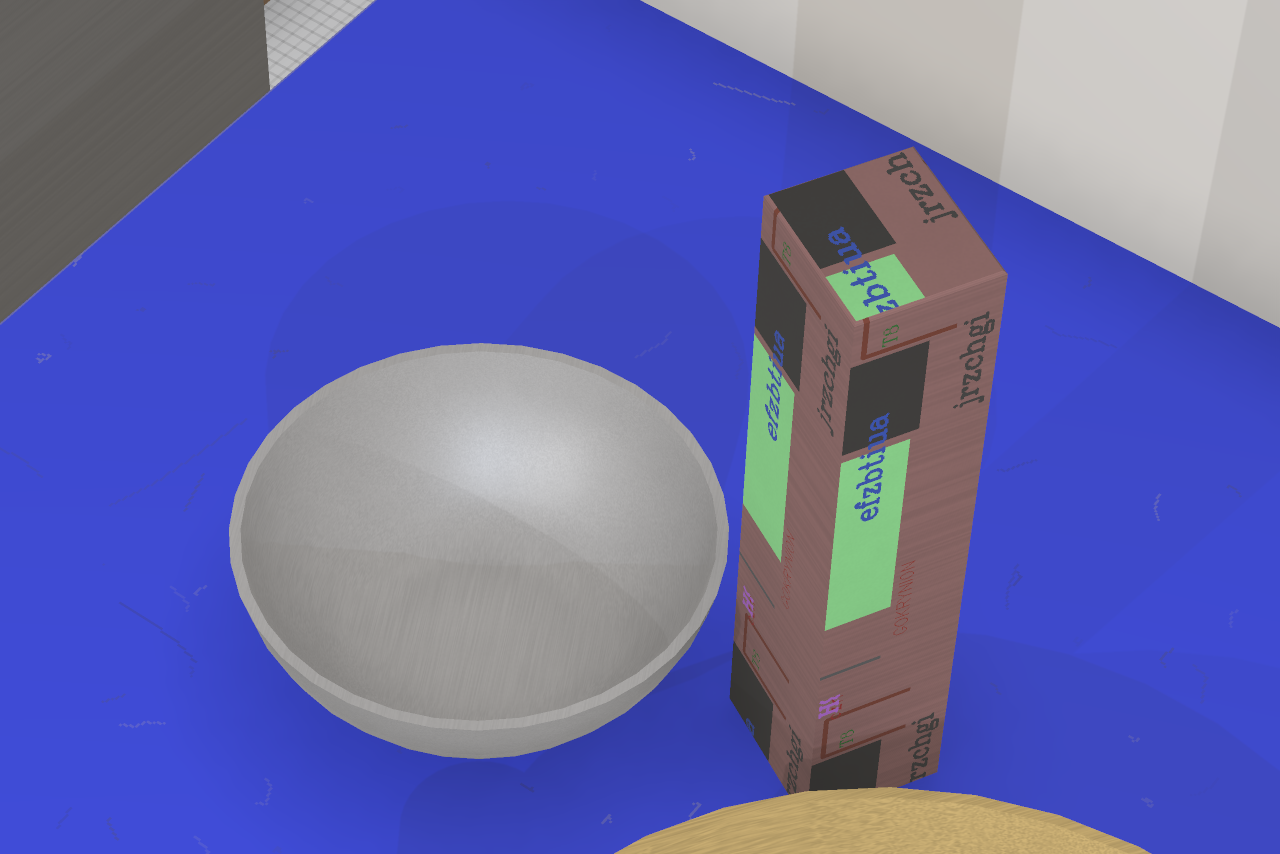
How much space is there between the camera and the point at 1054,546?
1023 mm

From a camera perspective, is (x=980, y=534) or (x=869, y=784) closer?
(x=869, y=784)

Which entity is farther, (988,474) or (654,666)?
(988,474)

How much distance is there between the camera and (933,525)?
88.6cm

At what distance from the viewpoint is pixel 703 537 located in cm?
97.3

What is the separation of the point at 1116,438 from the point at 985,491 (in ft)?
0.14

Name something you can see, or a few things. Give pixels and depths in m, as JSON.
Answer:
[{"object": "bowl", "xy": [479, 547], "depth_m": 1.012}]

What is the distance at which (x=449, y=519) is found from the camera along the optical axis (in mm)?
1014

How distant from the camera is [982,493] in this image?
3.394ft

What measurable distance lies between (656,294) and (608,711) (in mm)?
187

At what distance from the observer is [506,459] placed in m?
1.01

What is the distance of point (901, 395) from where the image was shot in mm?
842

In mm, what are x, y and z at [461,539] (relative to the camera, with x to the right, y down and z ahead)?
(-49, 31, 1013)

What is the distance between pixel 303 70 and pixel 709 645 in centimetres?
25.2

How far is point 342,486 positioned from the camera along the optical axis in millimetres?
1001

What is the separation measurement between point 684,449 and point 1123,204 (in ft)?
0.59

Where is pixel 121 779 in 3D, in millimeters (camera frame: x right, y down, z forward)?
(-135, 92, 964)
